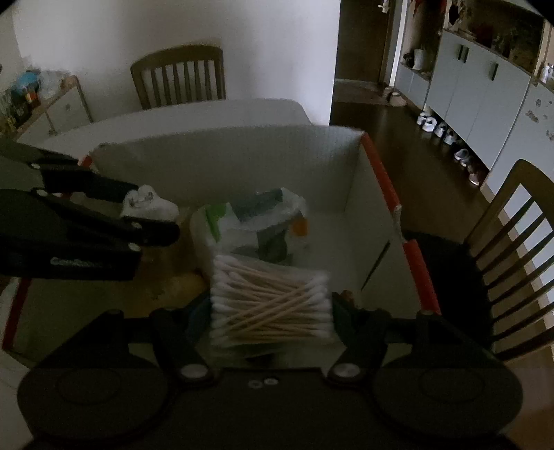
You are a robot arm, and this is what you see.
Q: Compute the norm of the vector from the toy seen at <151, 206> to point <191, 73>.
A: around 108.5 cm
Q: Compute the norm of the vector from point <313, 384> to point <433, 49>.
A: around 288.1 cm
Q: Compute the norm of the vector from point <270, 267> to point <444, 90>.
A: around 232.6 cm
Q: Compute the norm of the vector from point <377, 233> to point <458, 220>.
A: around 150.7 cm
Q: is point <377, 233> behind point <270, 267> depth-wise
A: yes
Q: Depth-wise, point <433, 49> or the toy seen at <151, 206>: which comes first?
A: the toy seen at <151, 206>
Q: How far off is point <313, 384> from whoever took this picture?
A: around 5.2 cm
